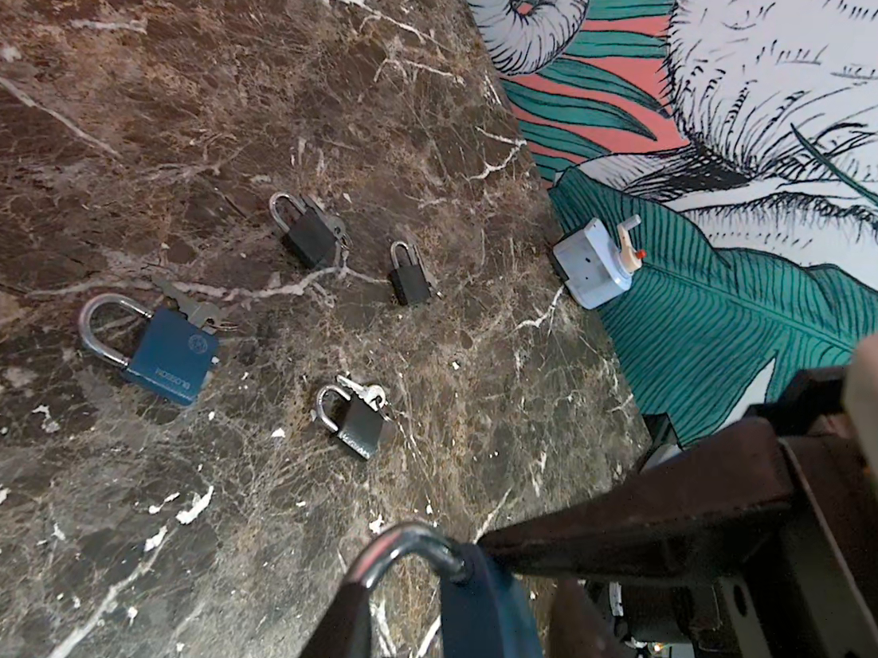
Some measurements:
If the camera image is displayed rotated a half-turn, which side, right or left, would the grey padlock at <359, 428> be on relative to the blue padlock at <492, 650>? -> Right.
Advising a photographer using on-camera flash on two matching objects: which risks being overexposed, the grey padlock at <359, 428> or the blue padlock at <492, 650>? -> The blue padlock.
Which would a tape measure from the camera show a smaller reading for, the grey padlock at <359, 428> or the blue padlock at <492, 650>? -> The blue padlock.
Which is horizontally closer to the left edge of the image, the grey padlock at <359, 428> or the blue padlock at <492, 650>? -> The grey padlock.
